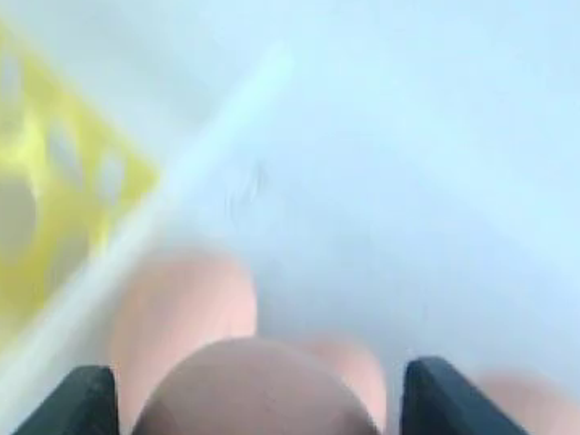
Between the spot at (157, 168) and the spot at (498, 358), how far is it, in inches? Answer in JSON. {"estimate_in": 5.5}
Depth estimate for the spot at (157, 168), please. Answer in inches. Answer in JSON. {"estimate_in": 10.9}
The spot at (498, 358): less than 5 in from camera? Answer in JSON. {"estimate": false}
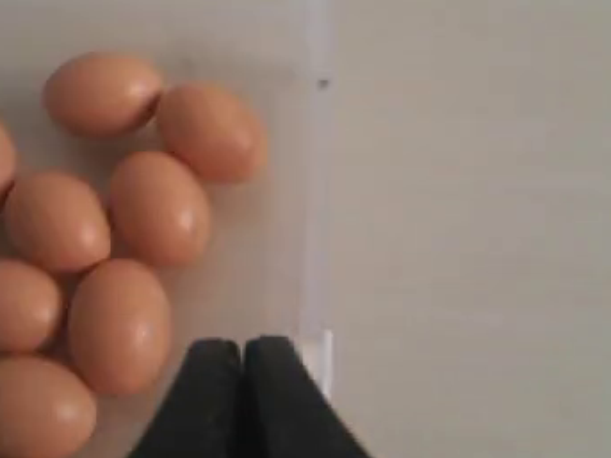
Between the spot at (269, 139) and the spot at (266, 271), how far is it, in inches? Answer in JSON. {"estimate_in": 2.9}
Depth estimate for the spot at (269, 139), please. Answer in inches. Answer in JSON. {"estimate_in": 17.5}
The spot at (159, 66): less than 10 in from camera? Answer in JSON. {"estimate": false}
